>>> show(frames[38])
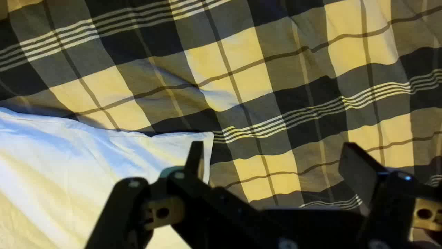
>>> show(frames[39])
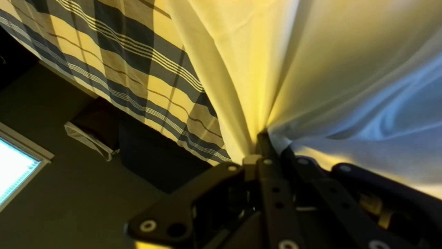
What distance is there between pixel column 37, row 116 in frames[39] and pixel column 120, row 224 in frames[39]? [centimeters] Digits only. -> 120.4
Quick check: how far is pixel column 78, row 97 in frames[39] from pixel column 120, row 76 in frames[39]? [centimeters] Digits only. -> 186.6
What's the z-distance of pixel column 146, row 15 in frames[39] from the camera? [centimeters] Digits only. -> 55.7
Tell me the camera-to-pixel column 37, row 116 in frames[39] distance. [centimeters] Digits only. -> 224.0
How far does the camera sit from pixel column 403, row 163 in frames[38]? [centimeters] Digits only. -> 68.0
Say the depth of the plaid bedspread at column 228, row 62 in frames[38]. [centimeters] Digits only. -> 53.2
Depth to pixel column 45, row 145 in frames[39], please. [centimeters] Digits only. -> 221.5
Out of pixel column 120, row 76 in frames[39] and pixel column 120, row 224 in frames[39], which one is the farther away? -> pixel column 120, row 224 in frames[39]
